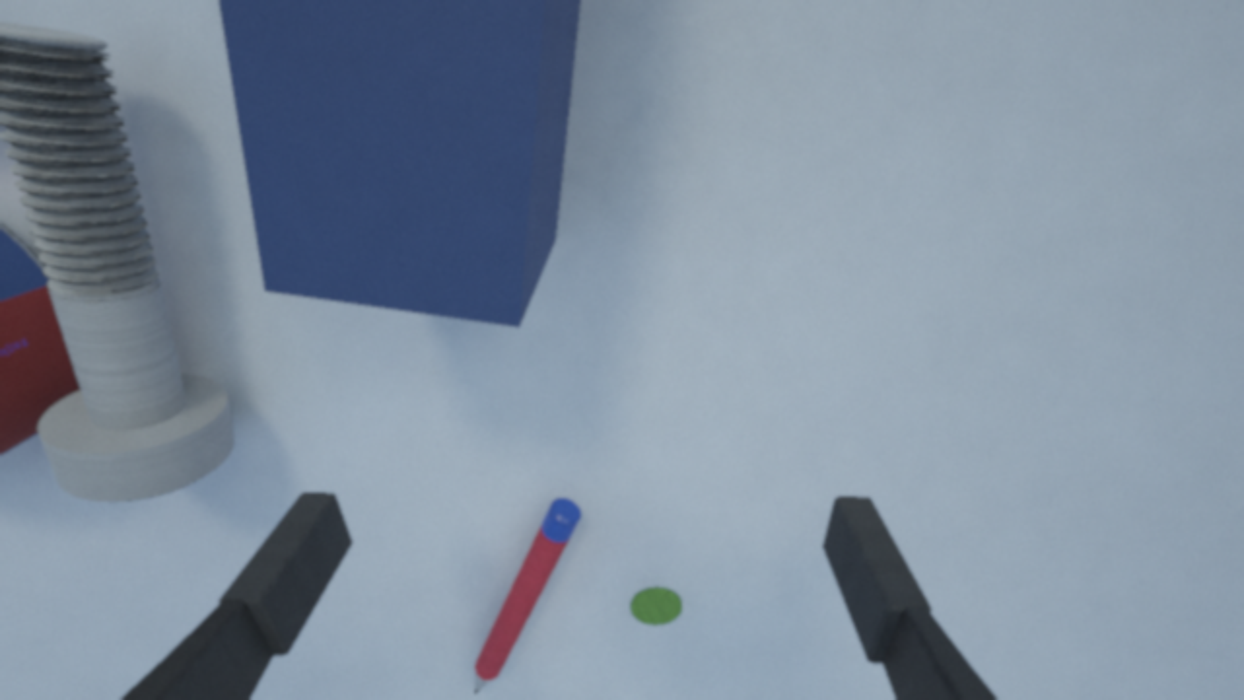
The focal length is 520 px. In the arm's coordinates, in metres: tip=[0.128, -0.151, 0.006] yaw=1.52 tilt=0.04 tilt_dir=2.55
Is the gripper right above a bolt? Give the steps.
Bolt: at (102, 280)
Going straight down, the gripper lands at: (595, 392)
Gap right in the picture ≈ -0.109 m
Gap up in the picture ≈ 0.047 m
Picture right, in the arm's axes = (cos(yaw), sin(yaw)) = (cos(1.52), sin(1.52)) = (0.051, 0.999)
Picture up, in the arm's axes = (-sin(yaw), cos(yaw)) = (-0.999, 0.051)
Move = gap right · picture right + gap up · picture up = -0.109 · (0.051, 0.999) + 0.047 · (-0.999, 0.051) = (-0.053, -0.106) m
Goal = tip + move = (0.128, -0.151) + (-0.053, -0.106) = (0.075, -0.257) m
Distance to move = √((-0.053)² + (-0.106)²) = 0.119 m
Lined up (within 0.02 m)? 0.119 ≥ 0.02, so no
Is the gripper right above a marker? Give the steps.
Marker: at (527, 588)
Going straight down, the gripper lands at: (595, 392)
Gap right in the picture ≈ -0.025 m
Gap up in the picture ≈ -0.074 m
Picture right, in the arm's axes = (cos(yaw), sin(yaw)) = (cos(1.52), sin(1.52)) = (0.051, 0.999)
Picture up, in the arm's axes = (-sin(yaw), cos(yaw)) = (-0.999, 0.051)
Move = gap right · picture right + gap up · picture up = -0.025 · (0.051, 0.999) + (-0.074) · (-0.999, 0.051) = (0.073, -0.029) m
Goal = tip + move = (0.128, -0.151) + (0.073, -0.029) = (0.201, -0.180) m
Distance to move = √(0.073² + (-0.029)²) = 0.079 m
Lined up (within 0.02 m)? 0.079 ≥ 0.02, so no
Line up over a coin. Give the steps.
Coin: at (656, 605)
Going straight down, the gripper lands at: (595, 392)
Gap right in the picture ≈ 0.021 m
Gap up in the picture ≈ -0.096 m
Picture right, in the arm's axes = (cos(yaw), sin(yaw)) = (cos(1.52), sin(1.52)) = (0.051, 0.999)
Picture up, in the arm's axes = (-sin(yaw), cos(yaw)) = (-0.999, 0.051)
Move = gap right · picture right + gap up · picture up = 0.021 · (0.051, 0.999) + (-0.096) · (-0.999, 0.051) = (0.097, 0.016) m
Goal = tip + move = (0.128, -0.151) + (0.097, 0.016) = (0.225, -0.135) m
Distance to move = √(0.097² + 0.016²) = 0.098 m
Already lined up (within 0.02 m)? 0.098 ≥ 0.02, so no
